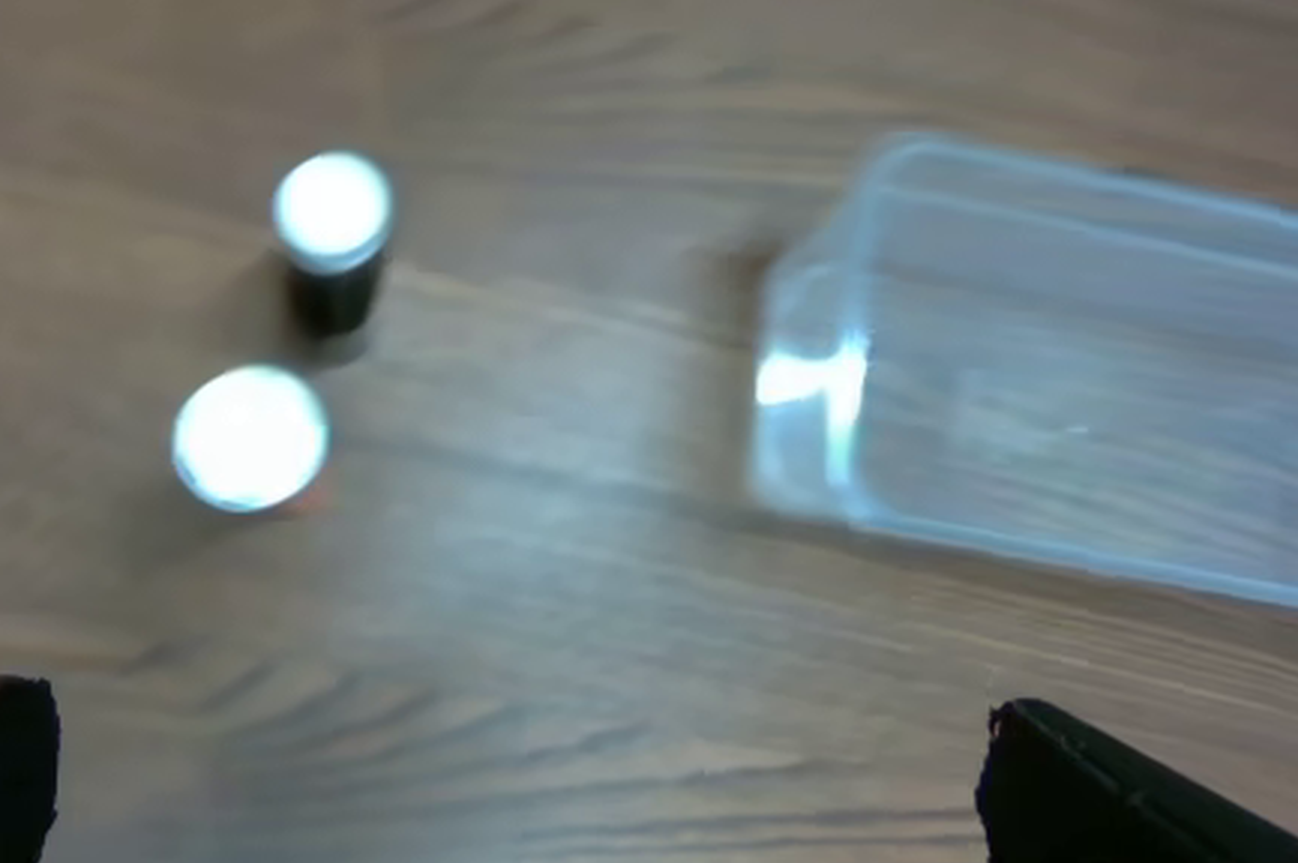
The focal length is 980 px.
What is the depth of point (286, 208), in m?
0.270
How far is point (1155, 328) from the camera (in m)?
0.429
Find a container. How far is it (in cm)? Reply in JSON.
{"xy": [1116, 373], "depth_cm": 42.5}
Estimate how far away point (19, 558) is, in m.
0.349
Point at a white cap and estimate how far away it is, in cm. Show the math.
Location: (250, 430)
Edge pixels: (179, 474), (319, 405)
Size in the image = √((319 - 179)² + (474 - 405)²) = 156 px
Actual size ≈ 3.7 cm
Distance from the camera = focal length × actual size / size in the image = 980 × 3.7 / 156 = 23.2 cm
